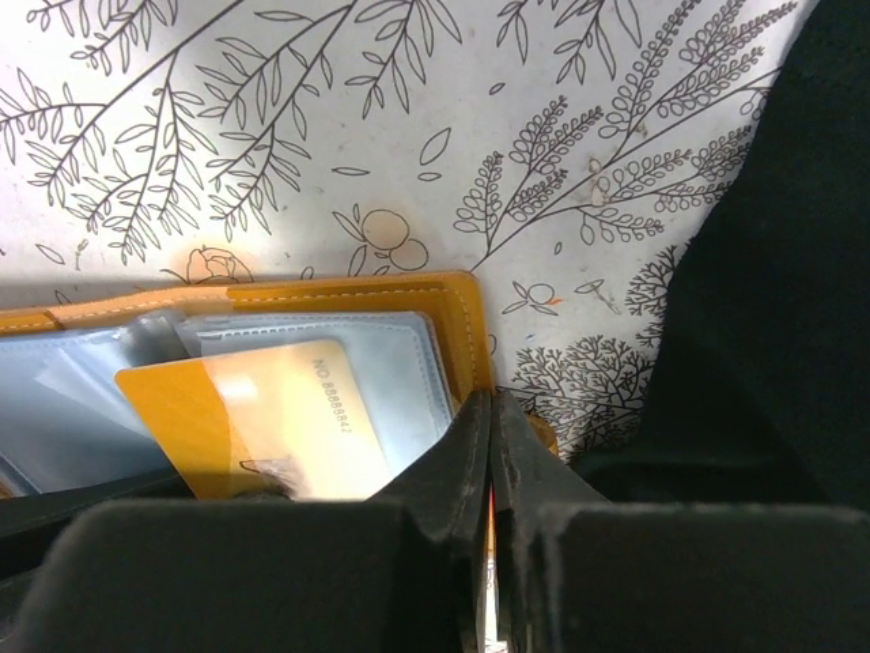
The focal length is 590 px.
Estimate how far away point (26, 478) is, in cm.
16.8
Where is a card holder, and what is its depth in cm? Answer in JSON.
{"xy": [19, 393], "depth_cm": 14.6}
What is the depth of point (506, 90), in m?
0.105
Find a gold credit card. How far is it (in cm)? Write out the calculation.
Pixel: (254, 415)
Endpoints: (161, 445), (367, 415)
Span in pixels = sqrt((367 - 161)^2 + (445 - 415)^2) = 208 px
Real span ≈ 5.5 cm
Depth = focal length * real span / span in pixels = 590 * 5.5 / 208 = 15.6 cm
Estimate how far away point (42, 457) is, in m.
0.162
